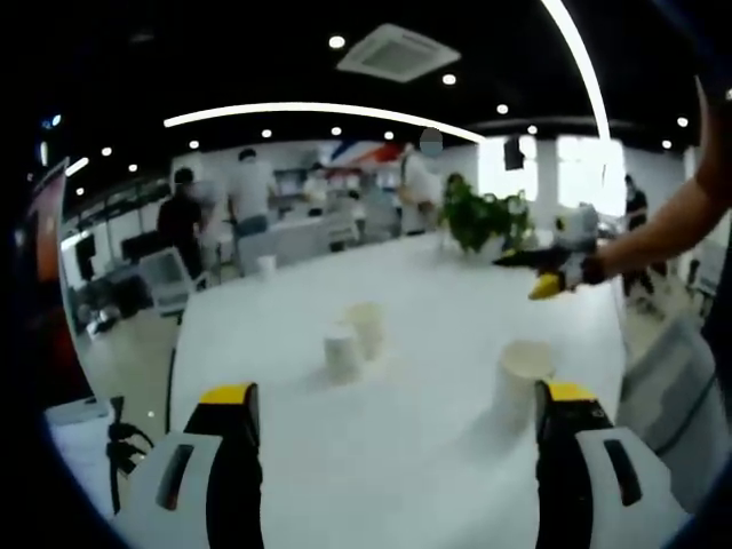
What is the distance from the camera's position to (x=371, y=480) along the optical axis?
0.206 m

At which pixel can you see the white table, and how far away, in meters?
(413, 286), 0.747 meters

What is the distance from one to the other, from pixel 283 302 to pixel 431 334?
1.506 feet

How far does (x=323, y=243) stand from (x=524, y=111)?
496.1 cm

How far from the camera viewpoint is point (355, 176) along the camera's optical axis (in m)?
5.405

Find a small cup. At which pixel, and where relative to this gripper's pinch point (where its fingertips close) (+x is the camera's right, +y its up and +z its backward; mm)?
[267, 265], offset (-474, 110, -726)

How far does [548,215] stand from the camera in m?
4.643

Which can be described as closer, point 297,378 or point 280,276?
point 297,378

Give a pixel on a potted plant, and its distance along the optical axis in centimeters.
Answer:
(482,217), 78.1 centimeters

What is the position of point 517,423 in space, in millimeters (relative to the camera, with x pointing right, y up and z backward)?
(172, -193, -257)

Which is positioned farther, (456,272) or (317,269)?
(317,269)

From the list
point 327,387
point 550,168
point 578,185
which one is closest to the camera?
point 327,387

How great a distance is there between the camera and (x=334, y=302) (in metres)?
0.674

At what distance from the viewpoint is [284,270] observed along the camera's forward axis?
1021 mm

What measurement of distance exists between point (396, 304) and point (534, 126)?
5774 millimetres

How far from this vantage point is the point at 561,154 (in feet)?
12.853

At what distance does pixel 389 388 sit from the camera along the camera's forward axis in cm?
35.8

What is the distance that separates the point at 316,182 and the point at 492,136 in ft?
14.866

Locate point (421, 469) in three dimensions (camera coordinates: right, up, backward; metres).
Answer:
(0.035, -0.218, -0.218)

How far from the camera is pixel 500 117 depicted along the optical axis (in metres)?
3.891

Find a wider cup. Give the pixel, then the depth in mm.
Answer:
[524,378], 215 mm
